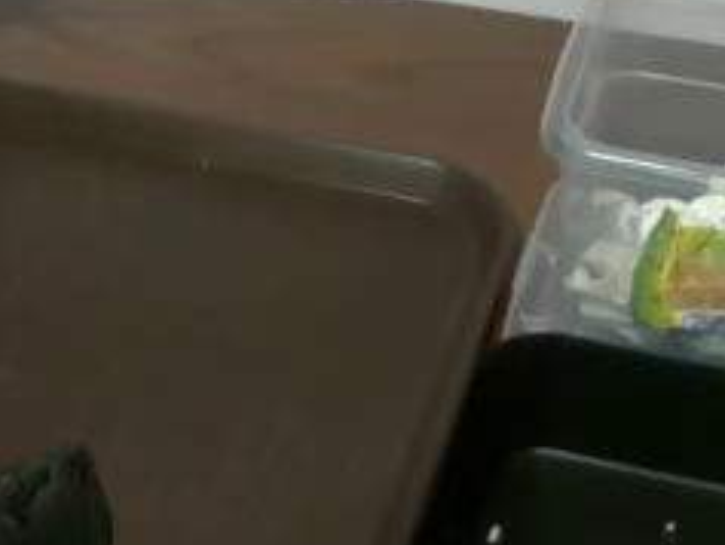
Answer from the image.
[INFO] the surface at column 188, row 243 depth estimate (cm): 40.5
[INFO] the surface at column 93, row 332 vs the surface at column 279, row 206 closest: surface at column 93, row 332
[INFO] the surface at column 646, row 35 camera depth (cm): 36.0
[INFO] the surface at column 646, row 420 depth from viewpoint (cm): 30.4
